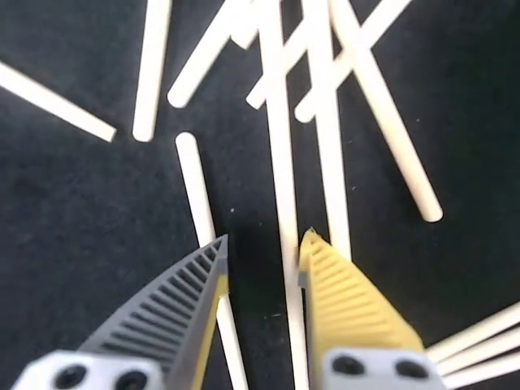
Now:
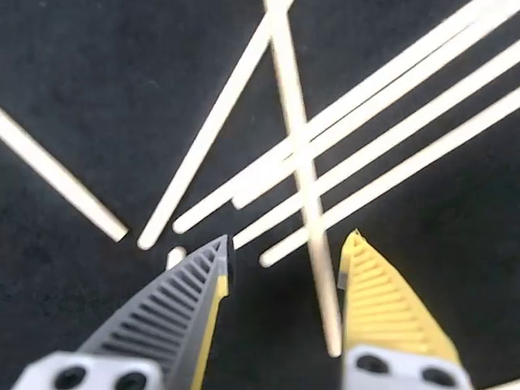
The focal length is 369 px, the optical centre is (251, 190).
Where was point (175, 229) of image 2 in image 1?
[172, 103]
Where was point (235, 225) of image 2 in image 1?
[246, 74]
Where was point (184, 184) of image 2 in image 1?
[161, 36]
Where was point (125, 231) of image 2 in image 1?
[113, 130]
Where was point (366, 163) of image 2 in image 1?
out of view
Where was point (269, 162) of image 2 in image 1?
out of view
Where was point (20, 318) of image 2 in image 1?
[43, 271]
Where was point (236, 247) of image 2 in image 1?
[257, 107]
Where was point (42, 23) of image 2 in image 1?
out of view
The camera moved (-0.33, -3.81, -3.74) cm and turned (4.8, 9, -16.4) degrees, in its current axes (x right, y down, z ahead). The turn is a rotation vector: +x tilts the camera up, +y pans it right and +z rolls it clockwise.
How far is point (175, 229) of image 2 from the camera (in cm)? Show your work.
Same point in image 1: (172, 103)
Lens distortion: small
Without the rotation = (172, 103) rotated by (-4.8, -9, 16.4) degrees = (136, 104)
Parallax in y = 104 - 229 = -125 px
Pixels from centre = 104 - 190 = -86 px
Depth = (focal length × move down - pixels from centre × move ahead) / parallax = (369 × (-3.81) - (-86) × (-3.74)) / (-125) = (-1405.89 - 321.64) / (-125) = -1727.53 / (-125) = 13.8 cm
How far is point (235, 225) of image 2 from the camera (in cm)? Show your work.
Same point in image 1: (246, 74)
Lens distortion: small
Without the rotation = (246, 74) rotated by (-4.8, -9, 16.4) degrees = (217, 101)
Parallax in y = 101 - 225 = -124 px
Pixels from centre = 101 - 190 = -89 px
Depth = (focal length × move down - pixels from centre × move ahead) / parallax = (369 × (-3.81) - (-89) × (-3.74)) / (-124) = (-1405.89 - 332.86) / (-124) = -1738.75 / (-124) = 14.0 cm
